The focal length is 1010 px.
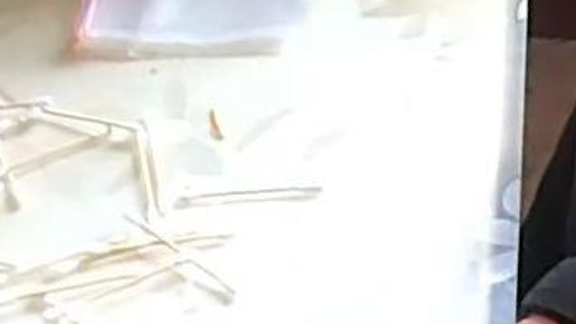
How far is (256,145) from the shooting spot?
1.577 feet

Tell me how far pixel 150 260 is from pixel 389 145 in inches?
4.93

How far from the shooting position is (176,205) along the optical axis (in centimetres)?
46.1

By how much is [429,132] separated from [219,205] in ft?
0.351

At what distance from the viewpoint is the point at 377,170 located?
1.545 feet

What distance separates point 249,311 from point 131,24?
18.9 centimetres

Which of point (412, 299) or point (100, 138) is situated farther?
point (100, 138)

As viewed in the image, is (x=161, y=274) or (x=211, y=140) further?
(x=211, y=140)

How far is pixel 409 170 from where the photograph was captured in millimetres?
470

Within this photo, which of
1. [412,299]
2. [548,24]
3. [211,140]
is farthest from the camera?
[548,24]

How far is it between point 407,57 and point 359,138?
5.8cm

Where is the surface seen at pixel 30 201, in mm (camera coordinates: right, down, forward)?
(-121, 19, 472)

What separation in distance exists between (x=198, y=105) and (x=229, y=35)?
4.5 cm

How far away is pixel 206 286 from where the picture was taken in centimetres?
43.0

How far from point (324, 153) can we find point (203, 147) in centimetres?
5.9

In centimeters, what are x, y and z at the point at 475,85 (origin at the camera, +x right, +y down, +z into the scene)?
(9.2, -3.8, 50.0)

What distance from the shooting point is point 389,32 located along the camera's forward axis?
1.721 ft

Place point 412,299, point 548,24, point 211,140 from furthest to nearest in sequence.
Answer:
1. point 548,24
2. point 211,140
3. point 412,299

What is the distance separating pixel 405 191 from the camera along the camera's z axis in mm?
462

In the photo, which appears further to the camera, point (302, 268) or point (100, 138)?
point (100, 138)

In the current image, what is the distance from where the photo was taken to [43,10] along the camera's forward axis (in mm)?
568

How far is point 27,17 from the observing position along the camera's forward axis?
22.29 inches

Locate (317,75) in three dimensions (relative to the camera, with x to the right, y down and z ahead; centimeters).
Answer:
(1.5, -4.3, 50.1)
